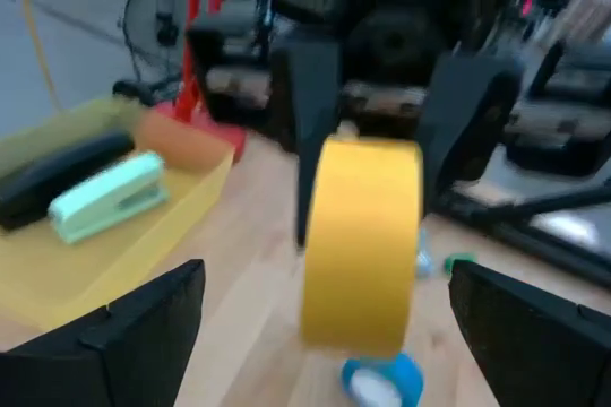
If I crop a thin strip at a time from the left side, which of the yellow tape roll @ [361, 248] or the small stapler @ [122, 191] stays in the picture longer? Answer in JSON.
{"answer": "the yellow tape roll"}

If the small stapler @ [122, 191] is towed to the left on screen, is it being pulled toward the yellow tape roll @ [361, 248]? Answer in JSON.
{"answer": "no"}

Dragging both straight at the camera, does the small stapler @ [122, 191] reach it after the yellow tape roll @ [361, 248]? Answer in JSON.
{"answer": "yes"}

